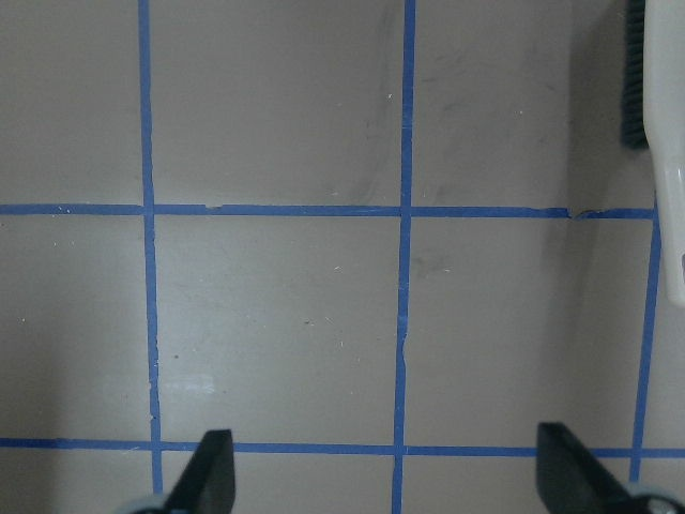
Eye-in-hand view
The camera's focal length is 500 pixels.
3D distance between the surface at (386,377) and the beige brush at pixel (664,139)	31.9 centimeters
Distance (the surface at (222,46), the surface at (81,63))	13.2 centimeters
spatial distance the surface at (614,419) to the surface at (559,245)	18.4 centimeters
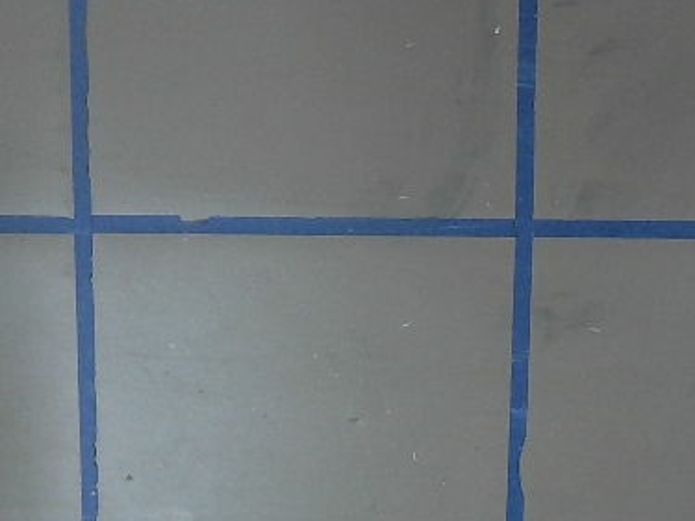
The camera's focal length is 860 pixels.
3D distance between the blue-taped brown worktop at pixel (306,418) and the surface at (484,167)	17.2 centimeters
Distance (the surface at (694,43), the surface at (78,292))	36.4 centimeters
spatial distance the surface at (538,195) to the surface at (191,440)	23.9 centimeters
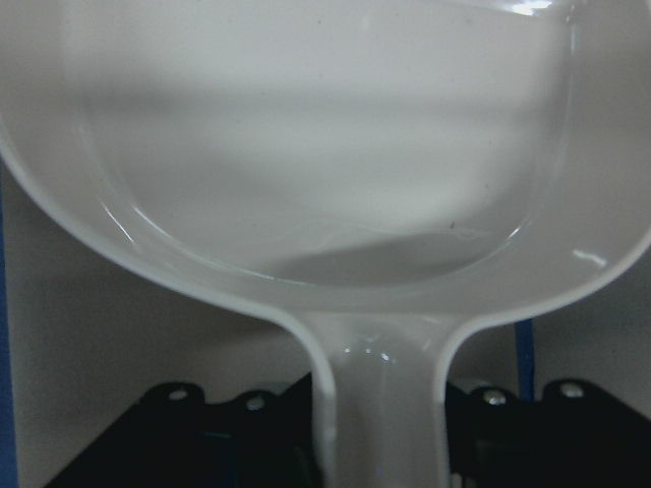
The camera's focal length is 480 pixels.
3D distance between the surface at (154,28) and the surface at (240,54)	3.4 centimeters
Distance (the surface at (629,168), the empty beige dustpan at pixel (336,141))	11.5 centimeters
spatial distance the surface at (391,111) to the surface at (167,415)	15.1 centimeters
